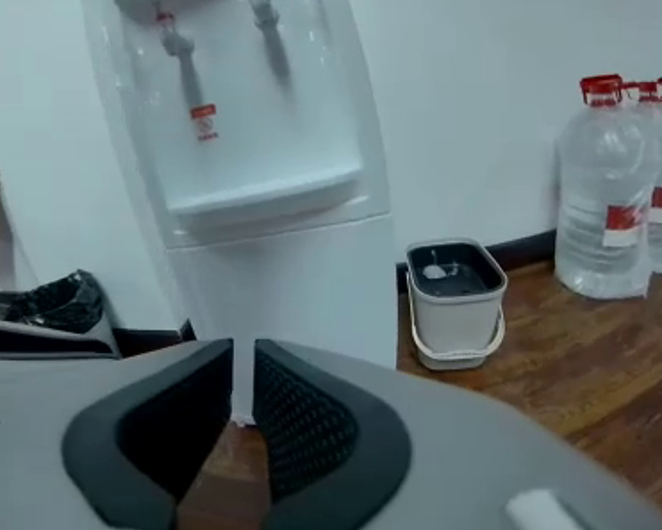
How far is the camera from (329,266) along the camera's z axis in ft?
1.075

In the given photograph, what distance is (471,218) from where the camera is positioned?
2.383ft

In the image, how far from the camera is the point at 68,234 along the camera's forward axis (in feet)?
1.520

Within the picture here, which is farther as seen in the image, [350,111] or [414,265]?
[414,265]

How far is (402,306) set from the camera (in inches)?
28.63

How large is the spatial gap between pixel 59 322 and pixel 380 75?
0.908 metres

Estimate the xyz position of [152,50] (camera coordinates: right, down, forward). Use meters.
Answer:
(-0.202, -0.257, 0.208)

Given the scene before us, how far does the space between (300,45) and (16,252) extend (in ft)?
5.088

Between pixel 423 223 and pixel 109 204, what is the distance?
30.38 inches

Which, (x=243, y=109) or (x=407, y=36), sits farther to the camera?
(x=407, y=36)

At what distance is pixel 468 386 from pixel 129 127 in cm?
69.2

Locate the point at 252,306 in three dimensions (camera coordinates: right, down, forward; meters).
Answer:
(-0.100, 0.056, 0.346)

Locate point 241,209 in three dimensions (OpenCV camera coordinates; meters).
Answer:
(-0.094, -0.058, 0.271)

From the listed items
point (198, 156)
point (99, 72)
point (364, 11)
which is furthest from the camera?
point (364, 11)

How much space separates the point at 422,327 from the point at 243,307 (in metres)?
0.337

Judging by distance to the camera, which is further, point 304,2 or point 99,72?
point 99,72

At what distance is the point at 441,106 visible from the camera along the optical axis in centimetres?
60.3

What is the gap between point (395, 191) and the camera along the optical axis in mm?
677

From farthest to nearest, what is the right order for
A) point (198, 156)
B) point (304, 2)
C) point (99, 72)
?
point (99, 72)
point (198, 156)
point (304, 2)

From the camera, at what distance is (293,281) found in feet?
1.091

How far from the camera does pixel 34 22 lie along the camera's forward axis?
20.8 cm

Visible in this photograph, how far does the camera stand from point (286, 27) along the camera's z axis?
22.4cm

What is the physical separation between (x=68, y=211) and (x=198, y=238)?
48.8 centimetres
